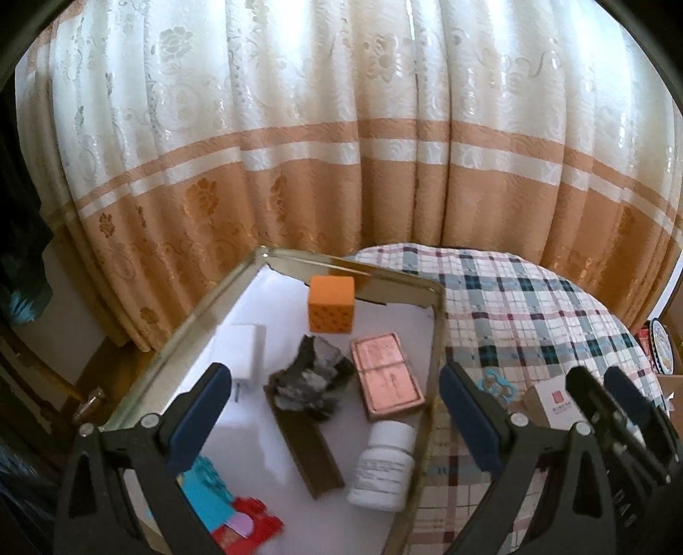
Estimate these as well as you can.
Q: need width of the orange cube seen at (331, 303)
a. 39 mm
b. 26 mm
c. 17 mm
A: a.
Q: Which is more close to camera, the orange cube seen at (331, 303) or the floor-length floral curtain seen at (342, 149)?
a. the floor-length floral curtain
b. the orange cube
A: b.
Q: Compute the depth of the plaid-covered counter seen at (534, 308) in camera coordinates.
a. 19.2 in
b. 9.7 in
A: b.
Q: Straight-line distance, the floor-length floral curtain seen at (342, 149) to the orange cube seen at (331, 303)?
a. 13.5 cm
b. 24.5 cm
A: b.
